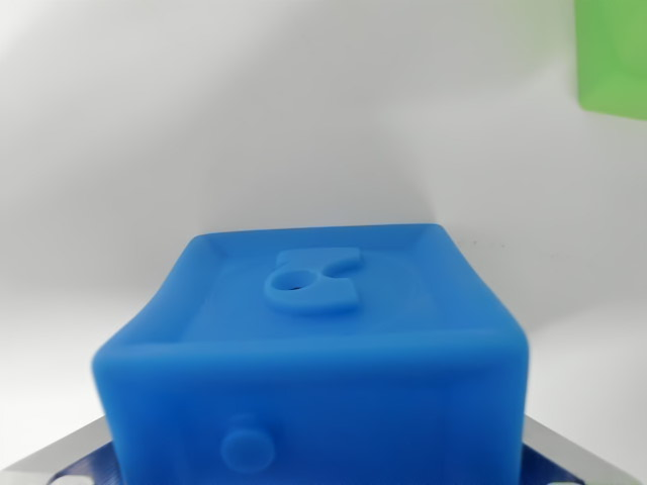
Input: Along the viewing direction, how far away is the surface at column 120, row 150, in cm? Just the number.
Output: 10.8
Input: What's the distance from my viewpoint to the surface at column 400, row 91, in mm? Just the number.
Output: 104
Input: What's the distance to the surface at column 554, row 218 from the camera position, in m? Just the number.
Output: 0.112
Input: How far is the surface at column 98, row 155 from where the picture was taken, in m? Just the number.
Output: 0.108
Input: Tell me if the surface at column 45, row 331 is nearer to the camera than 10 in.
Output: Yes
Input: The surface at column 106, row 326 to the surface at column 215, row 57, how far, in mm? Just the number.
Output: 67
